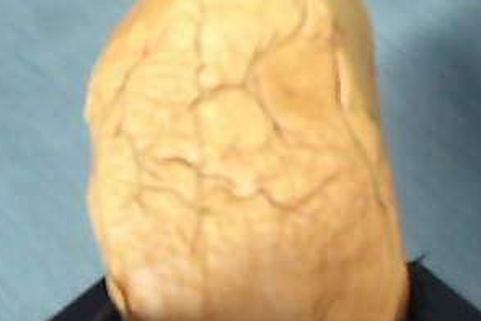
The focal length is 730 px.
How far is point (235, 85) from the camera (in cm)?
10.5
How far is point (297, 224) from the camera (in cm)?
9.9
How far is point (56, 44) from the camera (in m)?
0.253
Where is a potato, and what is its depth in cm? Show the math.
Location: (247, 217)
Endpoints: (96, 235), (394, 190)
Size in pixels = sqrt((394 - 96)^2 + (235 - 190)^2) = 301 px
True size: about 4.4 cm
Distance from the camera = focal length * true size / size in pixels = 730 * 4.4 / 301 = 10.7 cm
